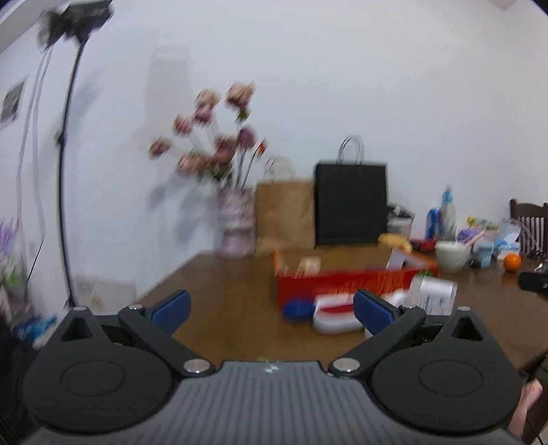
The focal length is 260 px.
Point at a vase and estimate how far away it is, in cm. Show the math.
Pixel: (236, 212)
Endpoints: (219, 223), (255, 223)
Apparent size = 255 - 219 = 36 px
Actual size: about 12.5 cm
Depth = focal length * actual size / apparent size = 260 * 12.5 / 36 = 90.3 cm
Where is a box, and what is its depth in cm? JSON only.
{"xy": [322, 275], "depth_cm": 44.0}
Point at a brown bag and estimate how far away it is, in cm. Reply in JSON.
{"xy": [284, 203], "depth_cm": 90.6}
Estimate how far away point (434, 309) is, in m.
0.343
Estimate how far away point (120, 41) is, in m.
0.877
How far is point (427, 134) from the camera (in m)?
0.906
